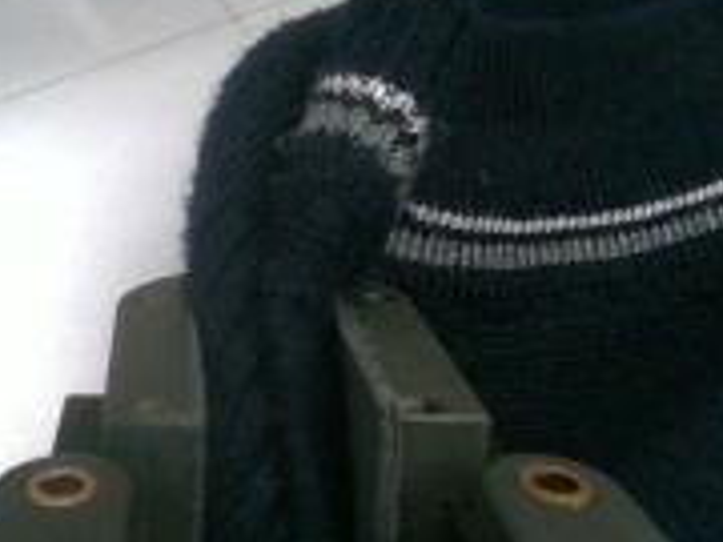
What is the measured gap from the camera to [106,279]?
0.510 ft

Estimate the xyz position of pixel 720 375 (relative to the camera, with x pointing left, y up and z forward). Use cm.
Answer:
(-5.7, -1.7, 15.6)

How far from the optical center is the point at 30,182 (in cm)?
16.3

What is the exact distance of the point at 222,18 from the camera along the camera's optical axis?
19.2cm

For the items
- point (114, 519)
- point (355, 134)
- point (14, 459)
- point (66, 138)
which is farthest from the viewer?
point (66, 138)

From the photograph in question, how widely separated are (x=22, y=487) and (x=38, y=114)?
123mm

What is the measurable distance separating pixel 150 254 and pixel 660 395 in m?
0.09

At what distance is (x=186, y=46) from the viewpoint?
18.6 centimetres

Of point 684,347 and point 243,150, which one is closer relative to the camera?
point 243,150

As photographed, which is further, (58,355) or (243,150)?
(58,355)

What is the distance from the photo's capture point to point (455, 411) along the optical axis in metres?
0.08

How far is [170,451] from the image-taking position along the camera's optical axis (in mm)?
76

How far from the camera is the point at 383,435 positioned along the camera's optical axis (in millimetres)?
80

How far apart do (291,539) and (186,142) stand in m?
0.11

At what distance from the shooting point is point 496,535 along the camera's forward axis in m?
0.07

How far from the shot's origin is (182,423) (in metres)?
0.08

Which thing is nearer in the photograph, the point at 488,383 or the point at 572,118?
the point at 488,383

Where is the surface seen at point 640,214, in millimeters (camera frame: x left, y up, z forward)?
(-45, 9, 158)

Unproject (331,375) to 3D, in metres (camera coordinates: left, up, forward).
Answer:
(0.004, -0.011, 0.096)

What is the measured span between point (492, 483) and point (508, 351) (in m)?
0.07

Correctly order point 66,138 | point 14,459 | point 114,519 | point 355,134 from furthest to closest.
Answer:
point 66,138 > point 14,459 > point 355,134 > point 114,519

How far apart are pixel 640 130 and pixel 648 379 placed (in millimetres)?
48

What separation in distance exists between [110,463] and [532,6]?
0.14m
